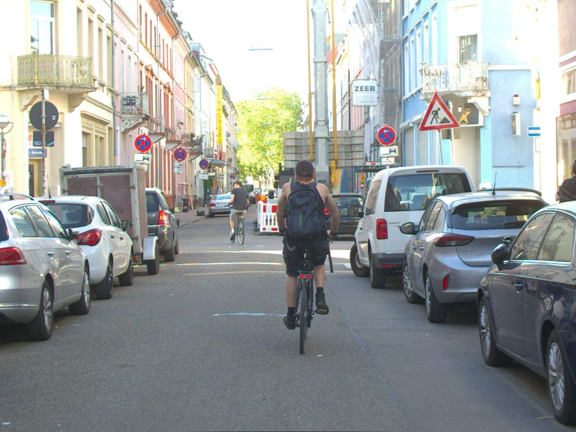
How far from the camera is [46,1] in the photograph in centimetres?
3909

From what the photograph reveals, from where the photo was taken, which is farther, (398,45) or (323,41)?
(398,45)

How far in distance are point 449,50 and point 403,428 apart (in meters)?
33.7

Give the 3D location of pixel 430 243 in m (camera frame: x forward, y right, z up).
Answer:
(14.84, 1.71, -0.32)

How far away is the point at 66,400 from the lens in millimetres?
9079

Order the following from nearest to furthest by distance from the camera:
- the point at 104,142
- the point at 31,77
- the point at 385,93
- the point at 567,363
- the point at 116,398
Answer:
the point at 567,363 → the point at 116,398 → the point at 31,77 → the point at 104,142 → the point at 385,93

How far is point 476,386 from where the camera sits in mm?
9729

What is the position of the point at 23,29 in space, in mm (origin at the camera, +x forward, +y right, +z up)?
(38399, -8246, 5782)

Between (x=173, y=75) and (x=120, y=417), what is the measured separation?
65202 mm

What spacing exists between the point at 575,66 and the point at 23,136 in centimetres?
2056

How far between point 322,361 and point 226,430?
3140mm

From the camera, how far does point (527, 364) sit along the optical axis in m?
9.19

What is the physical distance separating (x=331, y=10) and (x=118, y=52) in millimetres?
8495

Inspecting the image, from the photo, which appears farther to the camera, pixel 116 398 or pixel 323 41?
pixel 323 41

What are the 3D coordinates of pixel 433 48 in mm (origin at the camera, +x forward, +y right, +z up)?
(44846, 5302, 6040)

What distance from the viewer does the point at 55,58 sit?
37928 millimetres

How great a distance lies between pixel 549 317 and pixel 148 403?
296 cm

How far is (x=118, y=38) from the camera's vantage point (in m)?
48.2

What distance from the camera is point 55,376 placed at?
33.5ft

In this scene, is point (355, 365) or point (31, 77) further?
point (31, 77)

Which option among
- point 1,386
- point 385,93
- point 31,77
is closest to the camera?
point 1,386

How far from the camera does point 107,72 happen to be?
45.3 metres

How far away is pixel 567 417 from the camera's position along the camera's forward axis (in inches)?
313
